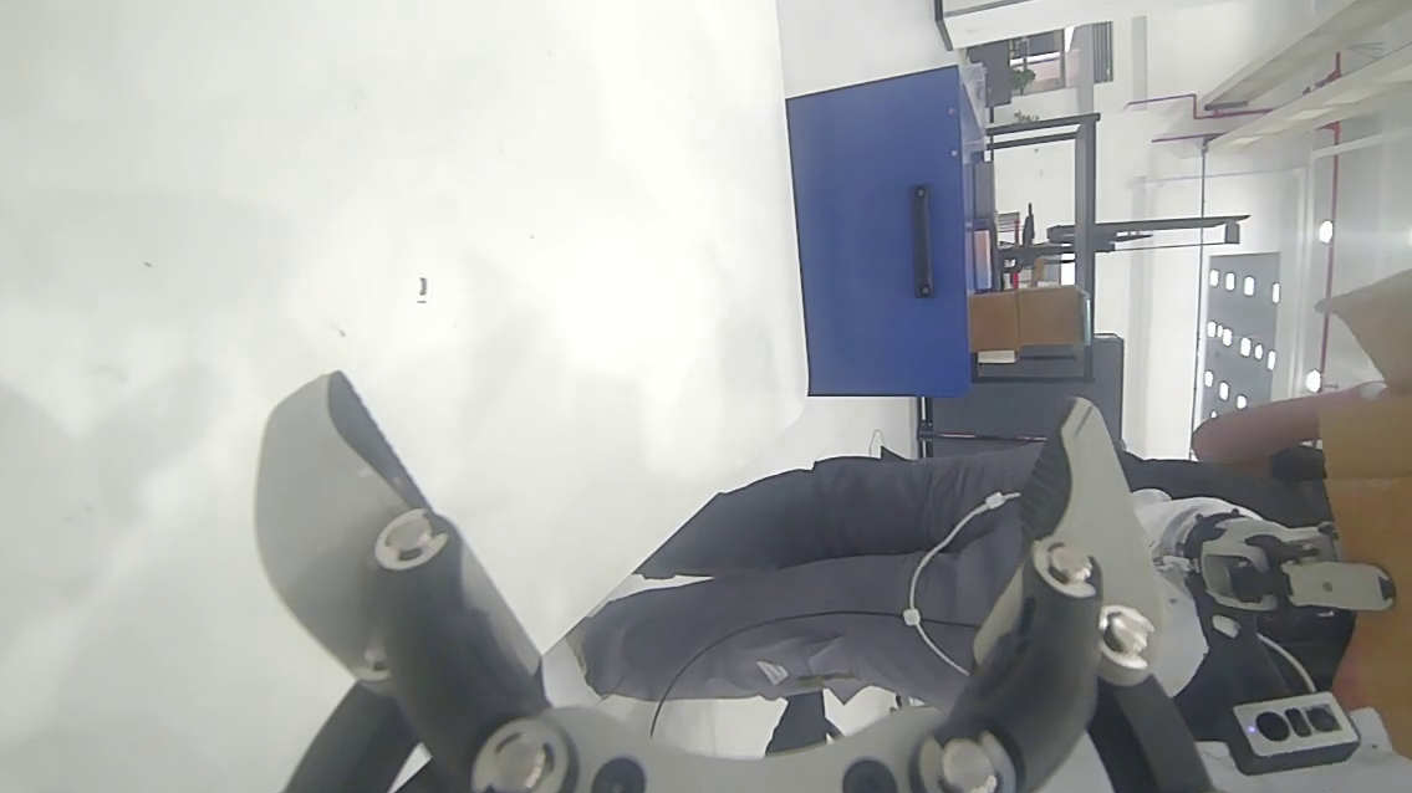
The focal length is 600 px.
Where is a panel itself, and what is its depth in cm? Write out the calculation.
Location: (871, 143)
Edge pixels: (874, 83), (886, 394)
Size in pixels = √((886 − 874)² + (394 − 83)²) = 311 px
Actual size ≈ 38.6 cm
Distance = focal length × actual size ÷ size in pixels = 600 × 38.6 ÷ 311 = 74.5 cm
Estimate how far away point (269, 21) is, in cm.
20.8
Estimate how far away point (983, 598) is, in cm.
79.2
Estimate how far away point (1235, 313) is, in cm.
567.0
